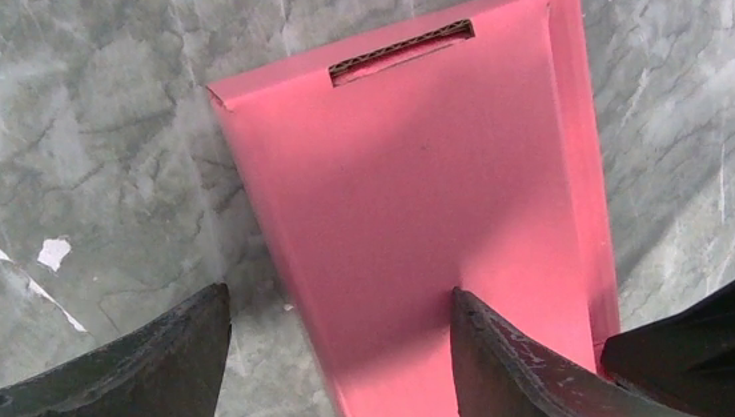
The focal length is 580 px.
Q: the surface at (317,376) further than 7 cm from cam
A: Yes
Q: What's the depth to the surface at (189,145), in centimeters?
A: 13.9
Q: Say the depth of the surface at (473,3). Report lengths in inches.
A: 5.3
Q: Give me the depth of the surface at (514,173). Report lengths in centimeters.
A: 13.9
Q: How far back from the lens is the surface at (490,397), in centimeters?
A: 10.0
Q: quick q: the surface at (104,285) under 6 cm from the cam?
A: No
